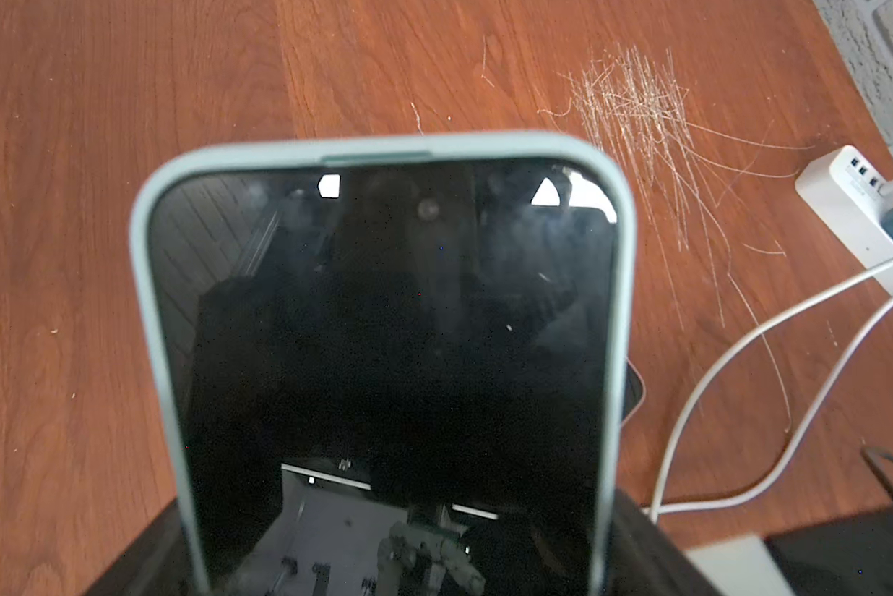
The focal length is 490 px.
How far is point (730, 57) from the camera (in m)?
0.481
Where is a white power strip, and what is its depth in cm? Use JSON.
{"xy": [839, 185], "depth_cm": 41.4}
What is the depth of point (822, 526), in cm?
8.7
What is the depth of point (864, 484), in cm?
36.1
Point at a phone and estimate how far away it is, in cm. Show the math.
Position in the image: (362, 507)
Endpoints: (158, 393), (622, 393)
Span in pixels = 622 − 158 = 464 px
Real span ≈ 7.4 cm
Distance = focal length × real span ÷ span in pixels = 490 × 7.4 ÷ 464 = 7.8 cm
